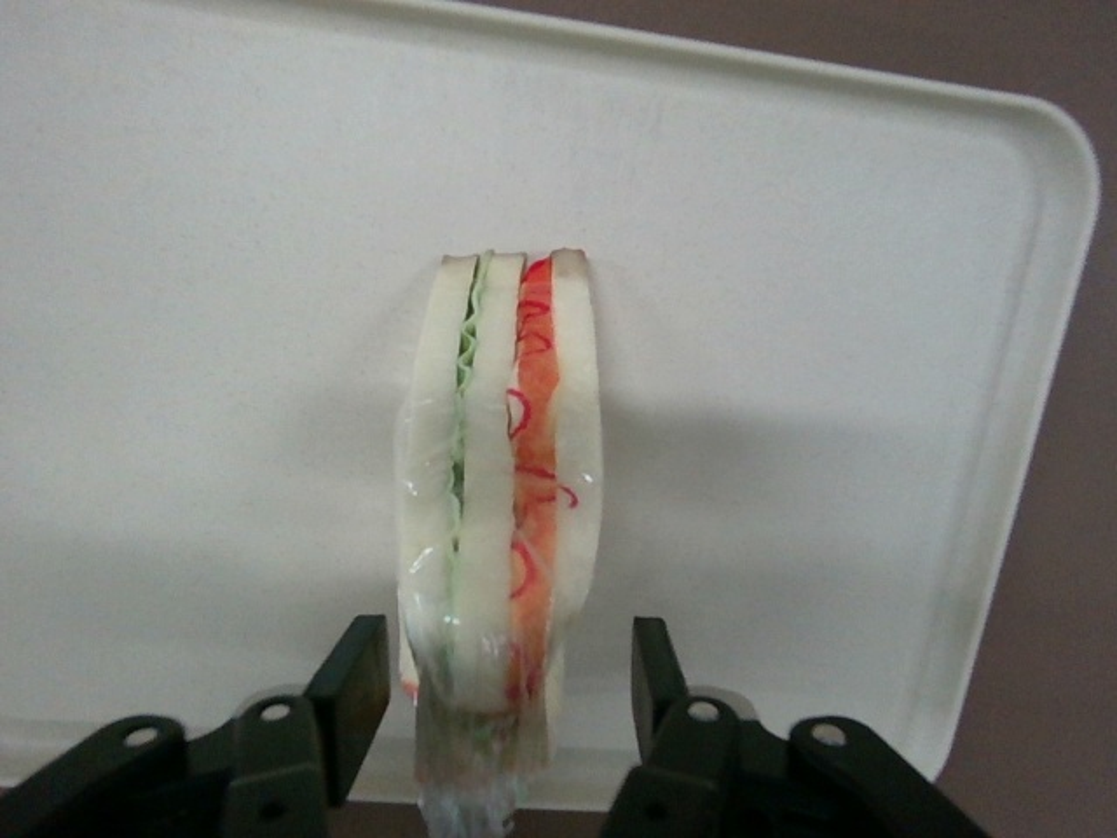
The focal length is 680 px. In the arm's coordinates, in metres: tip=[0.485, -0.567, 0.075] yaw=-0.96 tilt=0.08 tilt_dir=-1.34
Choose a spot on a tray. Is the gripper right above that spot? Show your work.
Tray: pixel (840, 262)
Spot straight below the gripper: (513, 644)
Error right in the picture ≈ 0.109 m
Error up in the picture ≈ 0.092 m
Picture right, in the arm's axes = (cos(yaw), sin(yaw)) = (cos(-0.96), sin(-0.96)) = (0.574, -0.819)
Picture up, in the arm's axes = (-sin(yaw), cos(yaw)) = (0.819, 0.574)
Move = error right × picture right + error up × picture up = 0.109 × (0.574, -0.819) + 0.092 × (0.819, 0.574) = (0.138, -0.036) m
Target = tip + move = (0.485, -0.567) + (0.138, -0.036) = (0.623, -0.603) m
Distance to move = √(0.138² + (-0.036)²) = 0.143 m
Lined up (within 0.02 m)? 0.143 ≥ 0.02, so no
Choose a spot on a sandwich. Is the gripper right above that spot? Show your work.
Sandwich: pixel (505, 507)
Spot straight below the gripper: (513, 644)
Error right in the picture ≈ -0.001 m
Error up in the picture ≈ 0.037 m
Picture right, in the arm's axes = (cos(yaw), sin(yaw)) = (cos(-0.96), sin(-0.96)) = (0.574, -0.819)
Picture up, in the arm's axes = (-sin(yaw), cos(yaw)) = (0.819, 0.574)
Move = error right × picture right + error up × picture up = -0.001 × (0.574, -0.819) + 0.037 × (0.819, 0.574) = (0.030, 0.022) m
Target = tip + move = (0.485, -0.567) + (0.030, 0.022) = (0.515, -0.545) m
Distance to move = √(0.030² + 0.022²) = 0.037 m
Lined up (within 0.02 m)? 0.037 ≥ 0.02, so no
